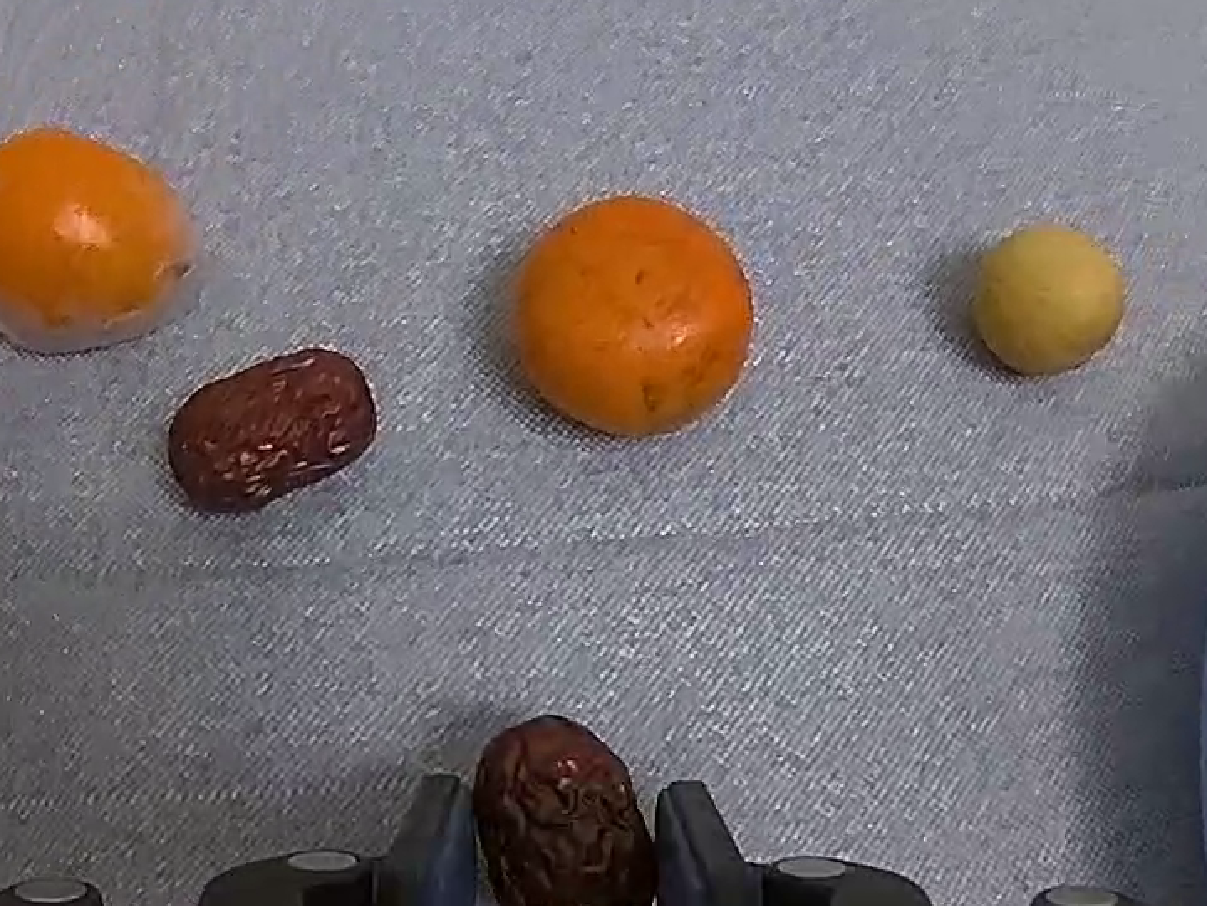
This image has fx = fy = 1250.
What is the longest dimension of the dark red wrinkled date @ (x=269, y=426), in cm? Tell me briefly. -> About 3.4 centimetres.
Determine whether the dark red wrinkled date @ (x=269, y=426) is narrower than 4 centimetres. -> yes
